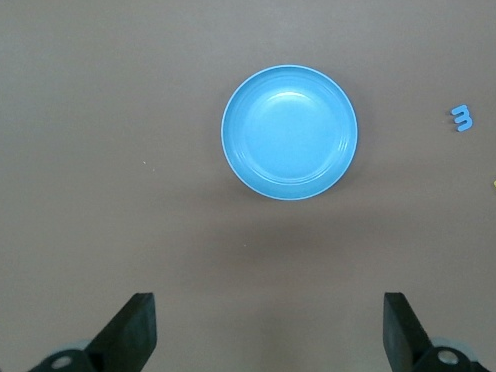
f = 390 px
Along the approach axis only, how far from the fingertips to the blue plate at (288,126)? 42.2 cm.
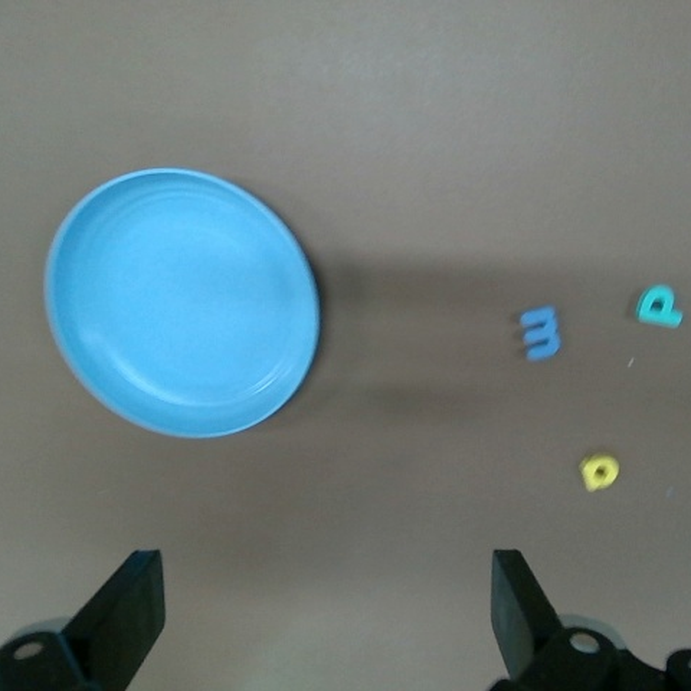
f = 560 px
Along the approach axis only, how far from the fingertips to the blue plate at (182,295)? 25.7 cm.
